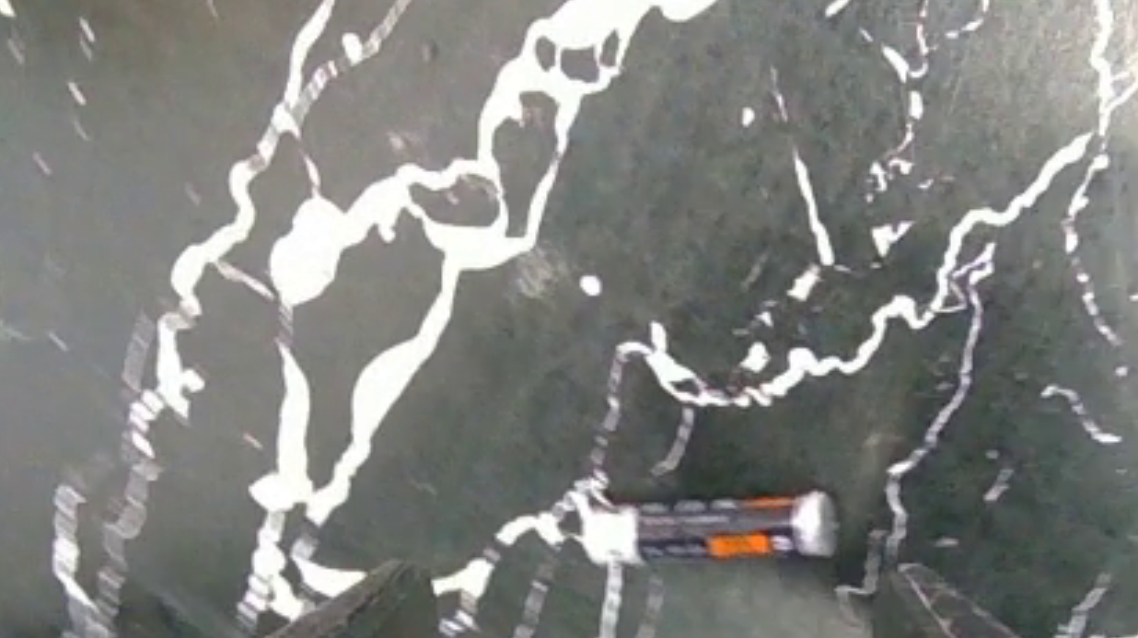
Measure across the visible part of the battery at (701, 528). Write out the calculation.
Actual span ~ 4.5 cm
Edges: (584, 533), (835, 524)
Apparent span = sqrt((835 - 584)**2 + (533 - 524)**2) = 251 px
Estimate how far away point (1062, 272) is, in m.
0.181
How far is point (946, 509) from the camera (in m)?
0.194
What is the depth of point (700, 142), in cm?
19.5
